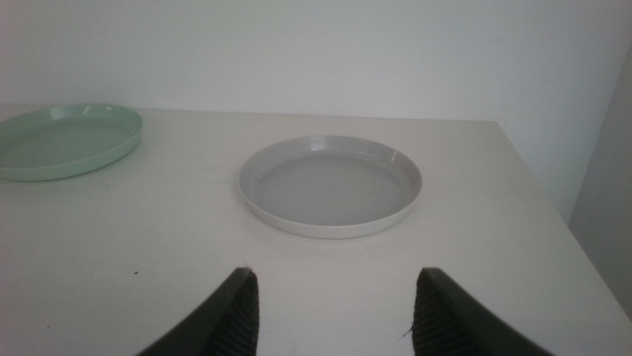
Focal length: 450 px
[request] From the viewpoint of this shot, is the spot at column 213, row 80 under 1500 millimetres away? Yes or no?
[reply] Yes.
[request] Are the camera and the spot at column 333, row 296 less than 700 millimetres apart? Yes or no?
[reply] Yes.
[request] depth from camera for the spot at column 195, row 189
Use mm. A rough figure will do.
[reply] 468
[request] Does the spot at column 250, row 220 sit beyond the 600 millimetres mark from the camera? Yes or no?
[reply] No.
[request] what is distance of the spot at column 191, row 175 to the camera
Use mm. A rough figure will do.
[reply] 495
